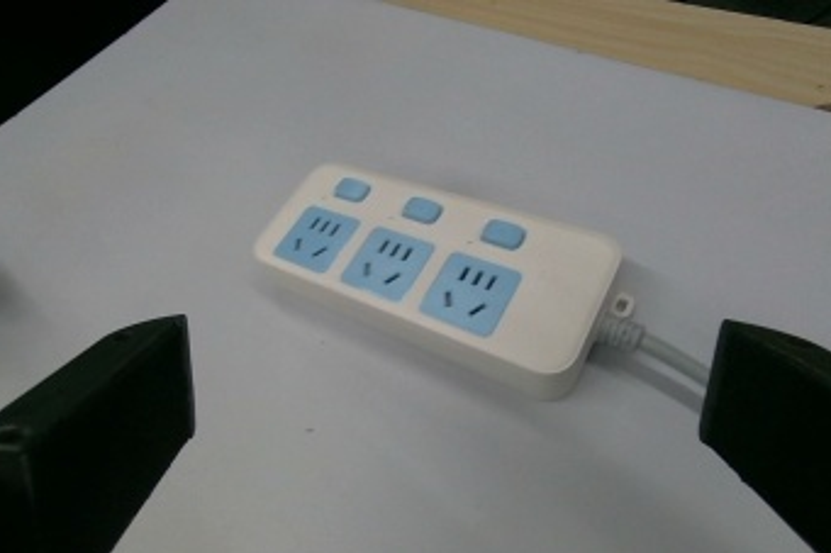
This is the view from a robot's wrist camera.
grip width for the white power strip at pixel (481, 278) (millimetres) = 72
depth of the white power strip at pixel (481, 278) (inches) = 8.9
